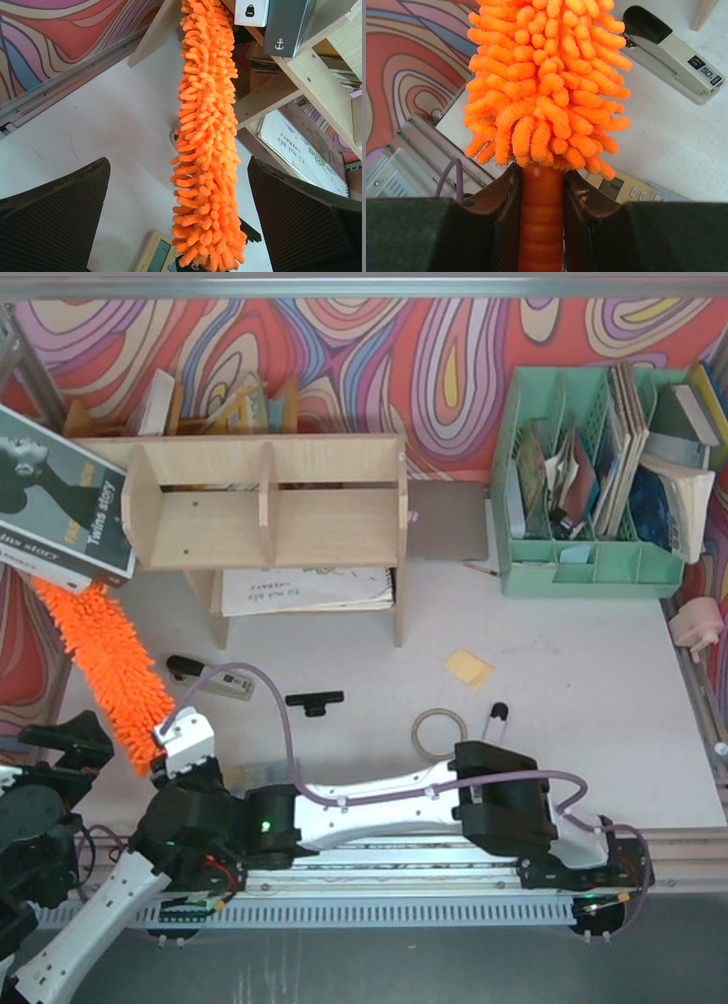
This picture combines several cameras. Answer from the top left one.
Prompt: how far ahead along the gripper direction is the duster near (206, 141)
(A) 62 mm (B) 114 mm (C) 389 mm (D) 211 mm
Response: A

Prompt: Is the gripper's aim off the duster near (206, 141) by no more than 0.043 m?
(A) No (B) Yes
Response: A

